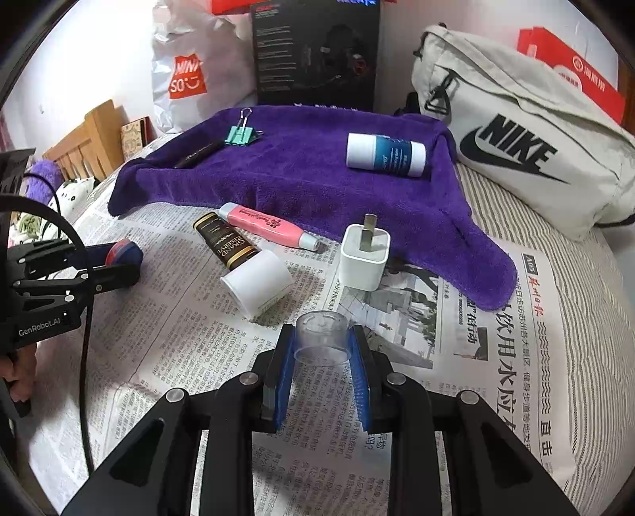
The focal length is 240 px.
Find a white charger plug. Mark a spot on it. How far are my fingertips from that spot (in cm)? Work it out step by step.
Where the fingertips would meet: pixel (324, 337), depth ≈ 12.9 cm
White charger plug: pixel (364, 249), depth ≈ 13.0 cm
Ahead = object depth − fingertip depth = 13.0 − 12.9 = 0.1 cm
Right of the fingertips ≈ 2.2 cm
Down from the fingertips ≈ -4.7 cm
Total distance = √(ahead² + right² + down²) = √(0.1² + 2.2² + (-4.7)²) = 5.2 cm
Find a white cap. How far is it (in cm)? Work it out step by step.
Location: (261, 282)
Edge pixels: (234, 300), (285, 265)
Apparent size = √((285 − 234)² + (300 − 265)²) = 62 px
Actual size ≈ 3.2 cm
Depth = focal length × actual size ÷ apparent size = 240 × 3.2 ÷ 62 = 12.4 cm
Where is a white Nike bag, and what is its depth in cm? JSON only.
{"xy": [512, 138], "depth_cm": 18.0}
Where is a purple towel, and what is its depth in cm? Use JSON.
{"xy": [281, 180], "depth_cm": 15.7}
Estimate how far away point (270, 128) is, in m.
0.307
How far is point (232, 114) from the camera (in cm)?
31.0
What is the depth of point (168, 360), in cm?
11.3
